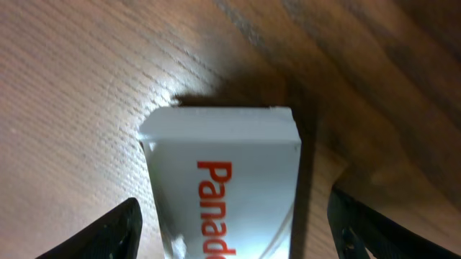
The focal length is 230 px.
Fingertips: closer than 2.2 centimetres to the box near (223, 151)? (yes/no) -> No
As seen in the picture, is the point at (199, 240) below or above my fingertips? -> Below
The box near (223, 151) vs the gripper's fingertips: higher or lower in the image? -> Higher
